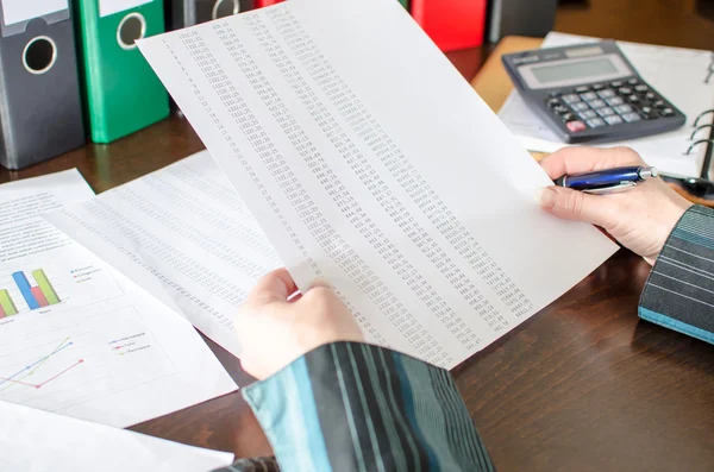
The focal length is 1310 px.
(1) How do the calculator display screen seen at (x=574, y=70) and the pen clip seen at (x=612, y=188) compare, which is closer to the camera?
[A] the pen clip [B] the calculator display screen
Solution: [A]
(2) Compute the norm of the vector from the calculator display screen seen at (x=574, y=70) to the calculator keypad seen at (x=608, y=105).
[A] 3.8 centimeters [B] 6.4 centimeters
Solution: [B]
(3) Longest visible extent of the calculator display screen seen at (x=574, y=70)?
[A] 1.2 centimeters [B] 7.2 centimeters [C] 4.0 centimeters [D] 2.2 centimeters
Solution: [B]
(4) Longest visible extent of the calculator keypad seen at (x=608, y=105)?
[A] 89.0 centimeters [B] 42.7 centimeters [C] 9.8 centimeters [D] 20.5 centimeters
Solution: [C]
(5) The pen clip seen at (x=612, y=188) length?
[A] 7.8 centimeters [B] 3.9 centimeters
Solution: [B]
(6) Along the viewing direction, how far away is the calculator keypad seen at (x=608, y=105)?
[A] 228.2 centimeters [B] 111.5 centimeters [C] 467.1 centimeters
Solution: [B]
